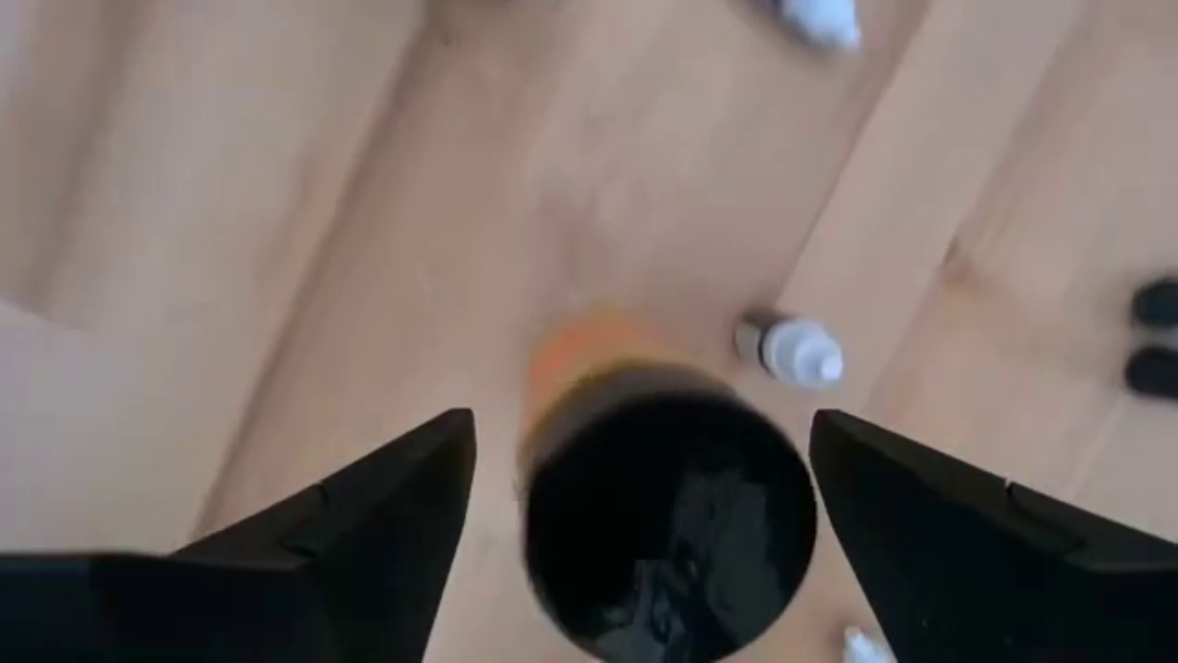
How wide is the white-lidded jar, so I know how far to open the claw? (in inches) It's about 0.8 in across.
